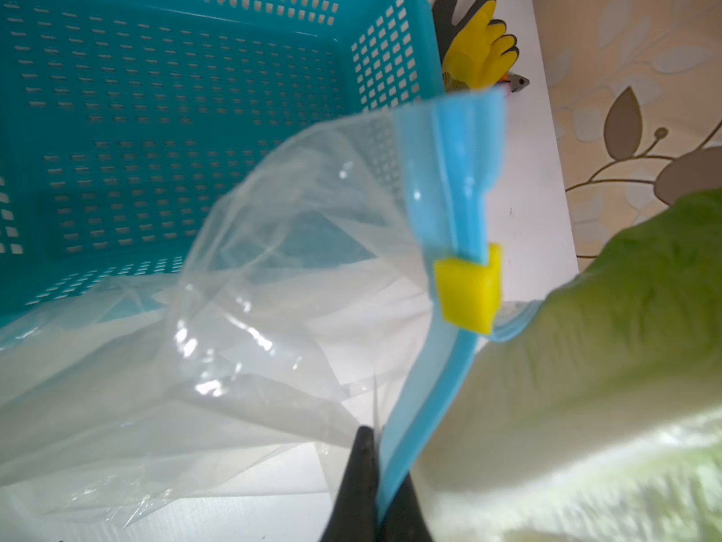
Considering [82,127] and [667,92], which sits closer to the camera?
[82,127]

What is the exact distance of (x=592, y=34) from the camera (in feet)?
1.682

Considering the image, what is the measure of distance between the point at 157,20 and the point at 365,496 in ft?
1.174

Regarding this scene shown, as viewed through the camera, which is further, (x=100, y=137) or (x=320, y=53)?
(x=320, y=53)

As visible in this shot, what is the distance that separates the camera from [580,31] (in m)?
0.527

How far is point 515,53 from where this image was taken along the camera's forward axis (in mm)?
429

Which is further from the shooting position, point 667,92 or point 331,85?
point 667,92

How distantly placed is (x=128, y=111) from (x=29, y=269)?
13.0 cm

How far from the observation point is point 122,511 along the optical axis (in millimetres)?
248

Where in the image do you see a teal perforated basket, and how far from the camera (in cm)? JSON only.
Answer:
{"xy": [133, 140], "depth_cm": 25.4}

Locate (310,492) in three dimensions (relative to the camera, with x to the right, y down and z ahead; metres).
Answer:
(-0.051, 0.213, 0.313)

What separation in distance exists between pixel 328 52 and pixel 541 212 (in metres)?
0.411

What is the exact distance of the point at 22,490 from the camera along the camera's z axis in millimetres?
224

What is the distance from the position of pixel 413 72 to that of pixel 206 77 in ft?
0.620

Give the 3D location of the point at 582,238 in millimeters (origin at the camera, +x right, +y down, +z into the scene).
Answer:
(469, -64, 610)

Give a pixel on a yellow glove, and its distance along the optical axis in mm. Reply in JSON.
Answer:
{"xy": [479, 51], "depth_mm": 403}

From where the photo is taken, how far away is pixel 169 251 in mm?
263

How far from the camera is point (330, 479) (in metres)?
0.321

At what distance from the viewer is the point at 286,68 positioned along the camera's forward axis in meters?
0.313

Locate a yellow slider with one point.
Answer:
[468,296]
